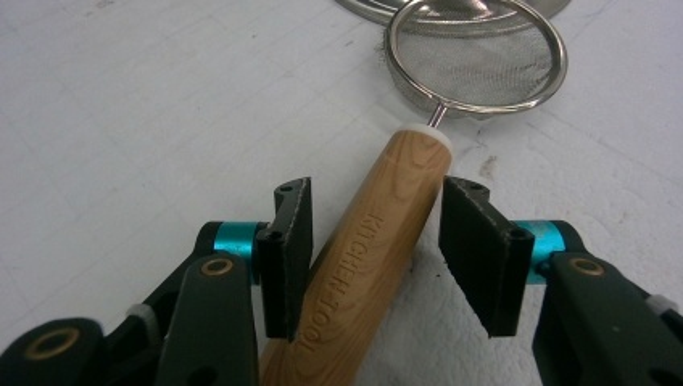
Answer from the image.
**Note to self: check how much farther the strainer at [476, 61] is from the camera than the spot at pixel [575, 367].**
By about 9.6 centimetres.

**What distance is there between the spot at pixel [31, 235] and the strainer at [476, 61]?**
18.1 centimetres

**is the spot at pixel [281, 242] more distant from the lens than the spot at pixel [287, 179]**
No.

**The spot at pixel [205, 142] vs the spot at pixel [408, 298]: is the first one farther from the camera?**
Yes.

